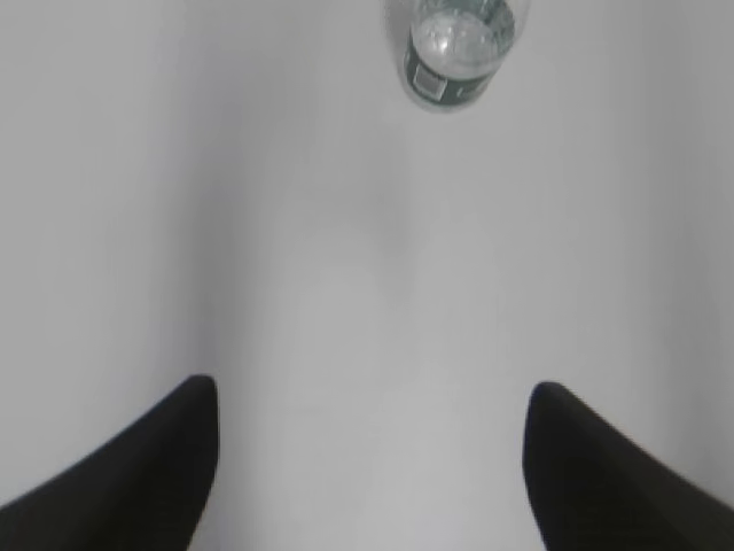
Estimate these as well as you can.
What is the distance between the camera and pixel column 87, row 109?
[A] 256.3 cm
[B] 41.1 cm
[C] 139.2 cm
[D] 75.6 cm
B
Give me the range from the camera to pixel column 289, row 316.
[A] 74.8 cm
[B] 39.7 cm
B
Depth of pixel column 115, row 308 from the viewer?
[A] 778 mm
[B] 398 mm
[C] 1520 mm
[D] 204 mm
B
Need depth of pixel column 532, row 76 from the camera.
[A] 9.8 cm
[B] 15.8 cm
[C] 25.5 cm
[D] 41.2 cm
D
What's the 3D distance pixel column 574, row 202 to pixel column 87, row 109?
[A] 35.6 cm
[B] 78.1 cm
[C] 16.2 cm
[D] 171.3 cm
A
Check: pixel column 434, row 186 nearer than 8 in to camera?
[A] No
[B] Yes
A
